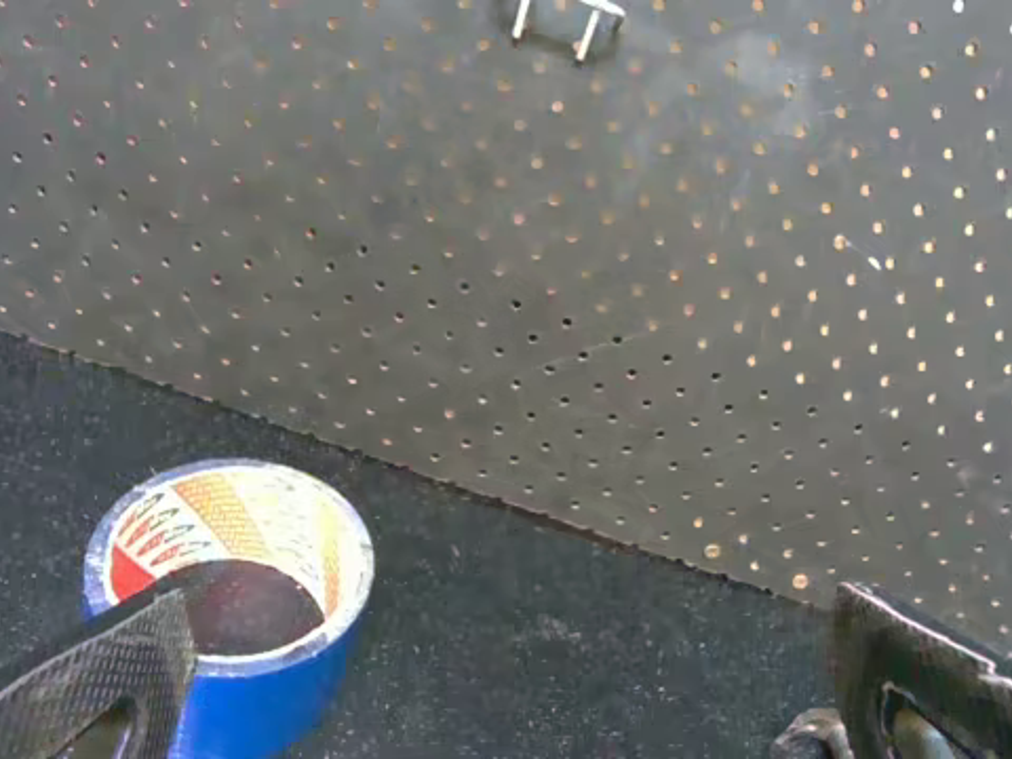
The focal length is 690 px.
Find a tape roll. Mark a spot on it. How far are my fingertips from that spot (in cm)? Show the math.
Where the fingertips would meet: pixel (512, 598), depth: about 9.9 cm
Tape roll: pixel (230, 515), depth: about 26.1 cm
Ahead = object depth - fingertip depth = 26.1 - 9.9 = 16.2 cm
Right of the fingertips: about -10.6 cm
Down from the fingertips: about 1.8 cm
Distance = sqrt(ahead^2 + right^2 + down^2) = sqrt(16.2^2 + (-10.6)^2 + 1.8^2) = 19.4 cm
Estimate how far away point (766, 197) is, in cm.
30.1
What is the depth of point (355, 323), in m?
0.343
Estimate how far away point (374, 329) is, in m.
0.344
